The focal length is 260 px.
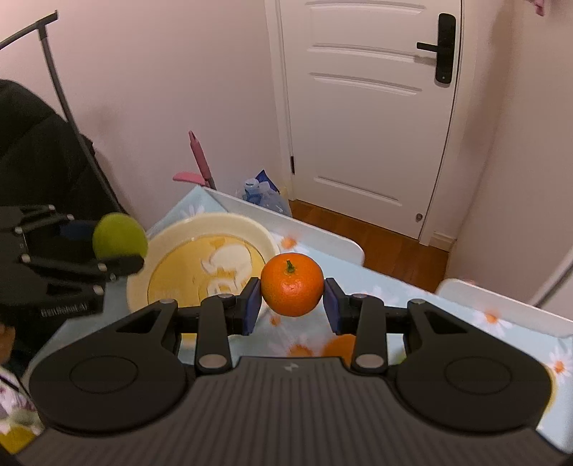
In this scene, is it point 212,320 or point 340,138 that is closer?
point 212,320

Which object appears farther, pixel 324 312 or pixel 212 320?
pixel 324 312

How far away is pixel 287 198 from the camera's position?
1.655 m

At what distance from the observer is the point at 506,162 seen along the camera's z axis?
0.600 m

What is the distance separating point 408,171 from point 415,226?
330 millimetres

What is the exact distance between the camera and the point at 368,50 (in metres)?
0.880

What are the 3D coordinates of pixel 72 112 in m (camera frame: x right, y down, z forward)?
(-0.587, -0.291, 0.493)

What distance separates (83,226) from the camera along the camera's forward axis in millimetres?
195

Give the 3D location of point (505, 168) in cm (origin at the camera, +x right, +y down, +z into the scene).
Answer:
(65.1, -15.7, 60.2)

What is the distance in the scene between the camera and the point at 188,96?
0.835 m

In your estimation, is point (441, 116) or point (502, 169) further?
point (441, 116)

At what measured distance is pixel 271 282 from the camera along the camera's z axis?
0.130 meters

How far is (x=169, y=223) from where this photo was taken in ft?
1.229

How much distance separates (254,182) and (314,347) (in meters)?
0.805

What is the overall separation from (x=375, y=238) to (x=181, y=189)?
100.2 cm

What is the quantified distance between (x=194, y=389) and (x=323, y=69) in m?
1.232

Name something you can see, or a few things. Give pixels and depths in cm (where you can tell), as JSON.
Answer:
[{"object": "green stalk stub", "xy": [290, 269], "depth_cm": 13.0}, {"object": "pale blue daisy-print tablecloth", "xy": [463, 312]}]

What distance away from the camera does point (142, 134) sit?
0.735 metres
